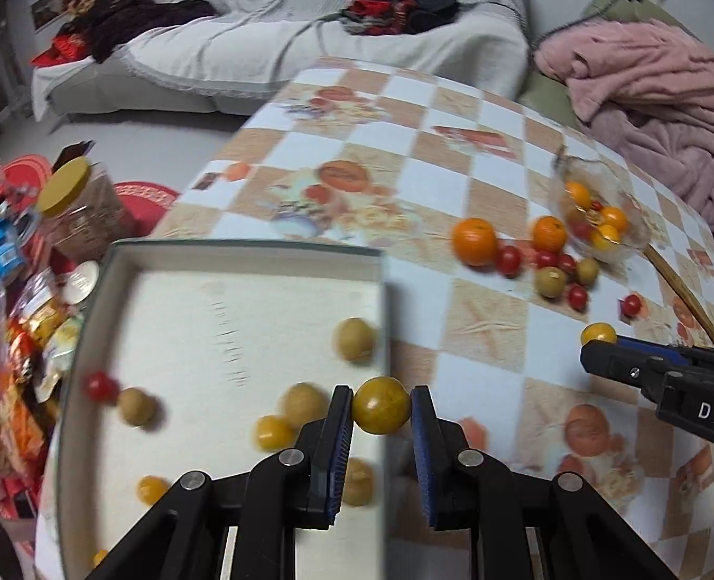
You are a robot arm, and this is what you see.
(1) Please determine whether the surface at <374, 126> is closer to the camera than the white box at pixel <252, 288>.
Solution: no
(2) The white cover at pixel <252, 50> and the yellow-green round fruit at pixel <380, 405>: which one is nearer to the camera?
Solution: The closer one is the yellow-green round fruit.
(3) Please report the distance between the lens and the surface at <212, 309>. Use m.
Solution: Roughly 0.213 m.
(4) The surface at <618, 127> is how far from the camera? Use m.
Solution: I'd estimate 0.465 m.
